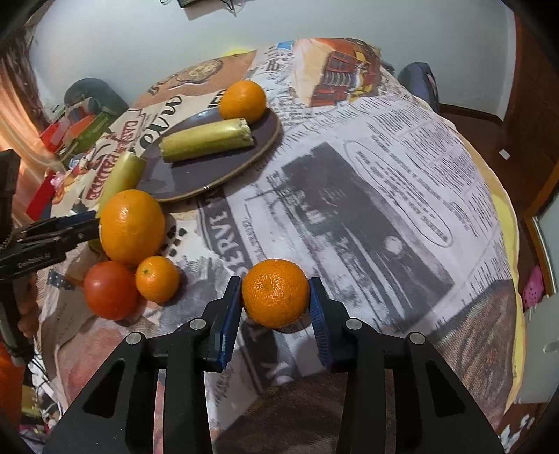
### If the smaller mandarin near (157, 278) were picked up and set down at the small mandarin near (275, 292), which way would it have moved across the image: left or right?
Right.

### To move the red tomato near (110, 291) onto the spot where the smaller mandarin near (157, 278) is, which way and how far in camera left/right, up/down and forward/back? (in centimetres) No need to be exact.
4 cm to the right, then 1 cm up, then 1 cm forward.

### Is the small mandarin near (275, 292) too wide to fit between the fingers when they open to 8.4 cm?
No.

